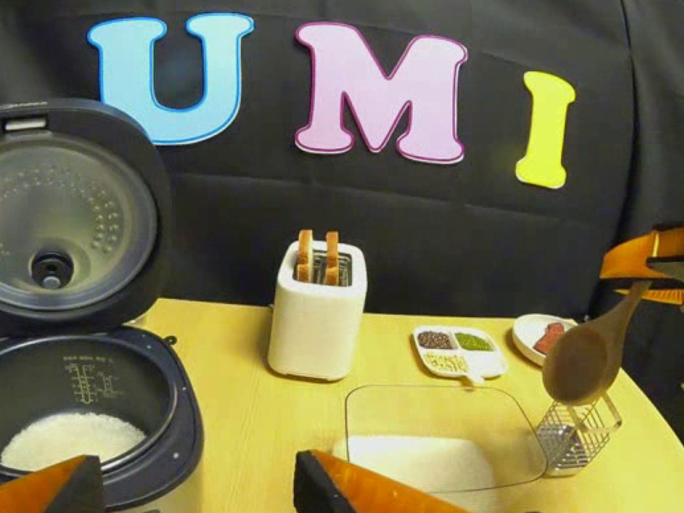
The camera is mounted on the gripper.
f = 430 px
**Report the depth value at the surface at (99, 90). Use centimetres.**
70 cm

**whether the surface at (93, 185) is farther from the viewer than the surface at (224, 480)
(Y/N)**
N

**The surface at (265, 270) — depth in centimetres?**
87 cm

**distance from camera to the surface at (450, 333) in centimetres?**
78 cm

